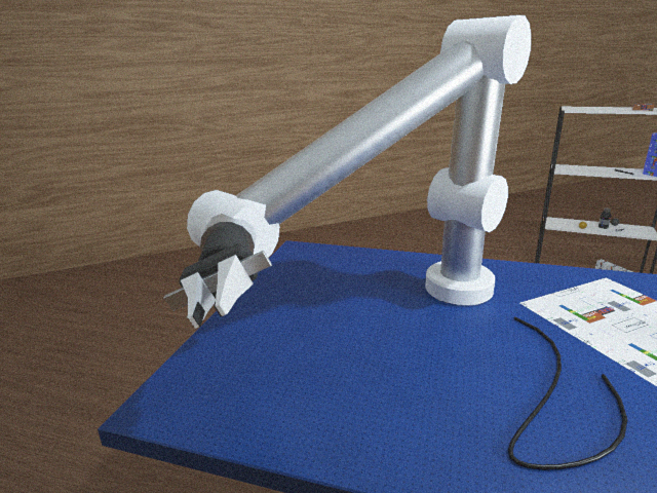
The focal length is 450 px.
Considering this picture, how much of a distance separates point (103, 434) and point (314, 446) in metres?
0.257

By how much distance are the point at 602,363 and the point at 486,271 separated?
0.240 m

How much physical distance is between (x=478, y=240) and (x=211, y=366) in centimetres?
46.6

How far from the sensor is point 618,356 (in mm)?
637

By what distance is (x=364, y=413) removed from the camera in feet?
1.811

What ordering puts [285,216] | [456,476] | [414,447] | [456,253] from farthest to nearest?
[456,253] > [285,216] > [414,447] > [456,476]

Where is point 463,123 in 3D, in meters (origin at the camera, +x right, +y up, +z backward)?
(0.206, 0.188, -0.695)

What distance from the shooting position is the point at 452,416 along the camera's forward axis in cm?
54.3

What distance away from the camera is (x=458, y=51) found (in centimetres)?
64.6

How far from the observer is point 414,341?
68.5 centimetres

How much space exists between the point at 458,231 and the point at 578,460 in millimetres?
374

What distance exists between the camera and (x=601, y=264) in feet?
8.262

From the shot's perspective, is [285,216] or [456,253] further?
[456,253]

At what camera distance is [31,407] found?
5.691 feet

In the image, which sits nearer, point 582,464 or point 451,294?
point 582,464

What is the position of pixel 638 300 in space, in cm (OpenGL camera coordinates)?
(52.8, -9.2, -77.5)

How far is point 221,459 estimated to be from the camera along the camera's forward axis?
0.497 m

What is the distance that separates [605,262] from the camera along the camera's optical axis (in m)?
2.513

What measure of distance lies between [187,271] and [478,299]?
49.4 centimetres

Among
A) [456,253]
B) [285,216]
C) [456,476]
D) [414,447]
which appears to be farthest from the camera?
[456,253]

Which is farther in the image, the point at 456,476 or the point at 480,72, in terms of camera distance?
the point at 480,72

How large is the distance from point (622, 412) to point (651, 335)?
21.1cm

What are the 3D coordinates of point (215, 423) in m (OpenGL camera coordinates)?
(-0.136, -0.212, -0.544)
